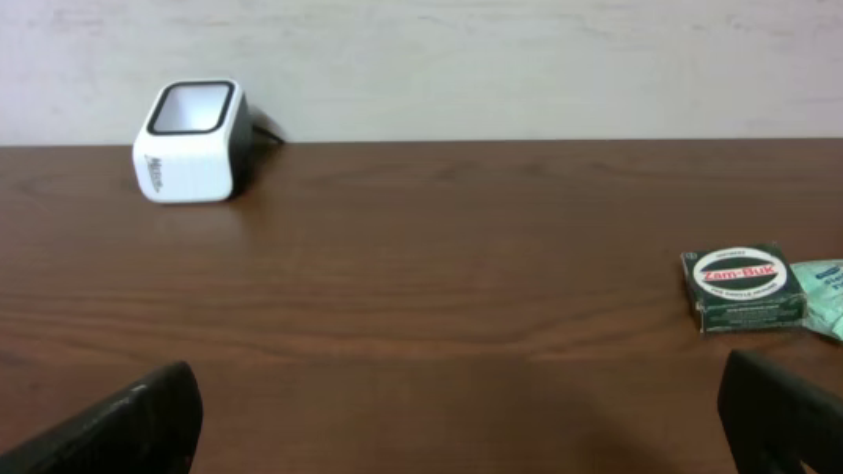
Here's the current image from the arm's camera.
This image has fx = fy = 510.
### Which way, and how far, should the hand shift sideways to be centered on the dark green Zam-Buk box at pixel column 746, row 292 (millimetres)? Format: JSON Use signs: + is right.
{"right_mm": 193}

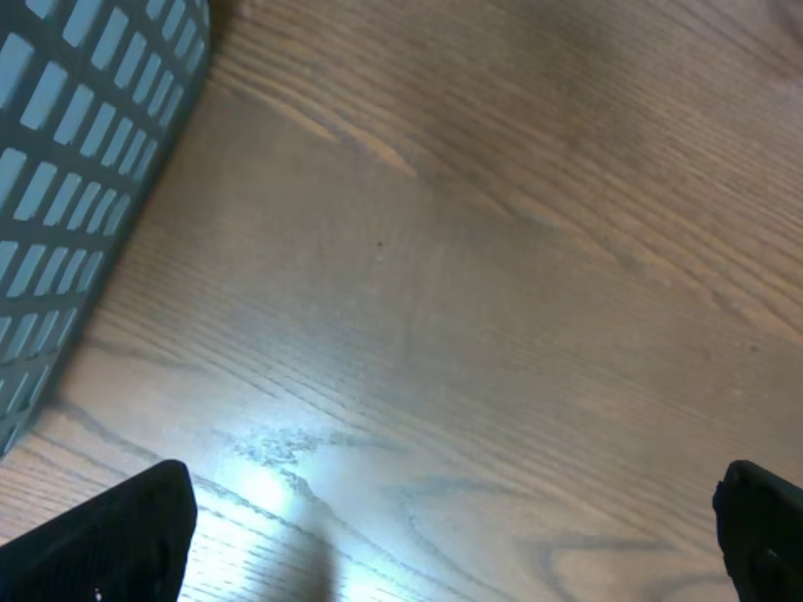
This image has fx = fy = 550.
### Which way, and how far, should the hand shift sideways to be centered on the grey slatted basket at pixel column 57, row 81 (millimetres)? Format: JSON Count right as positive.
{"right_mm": -155}

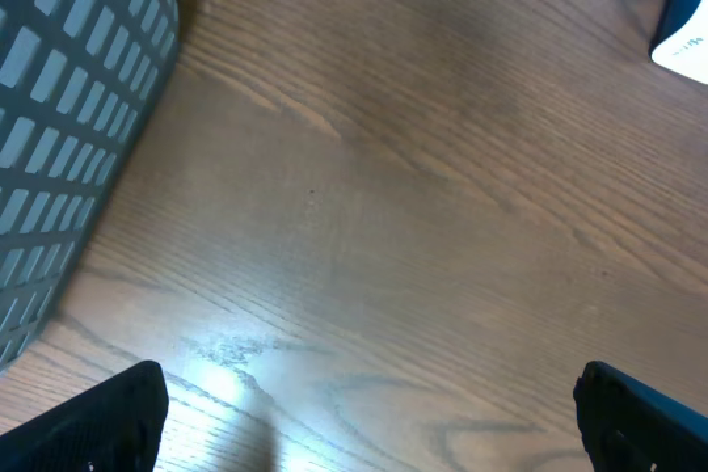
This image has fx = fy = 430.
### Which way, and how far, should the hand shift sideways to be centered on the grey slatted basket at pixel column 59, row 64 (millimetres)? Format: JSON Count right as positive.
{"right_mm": -155}

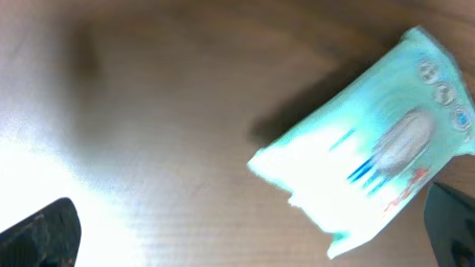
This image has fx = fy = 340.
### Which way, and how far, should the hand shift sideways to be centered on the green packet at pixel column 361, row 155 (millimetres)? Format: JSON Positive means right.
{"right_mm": 59}

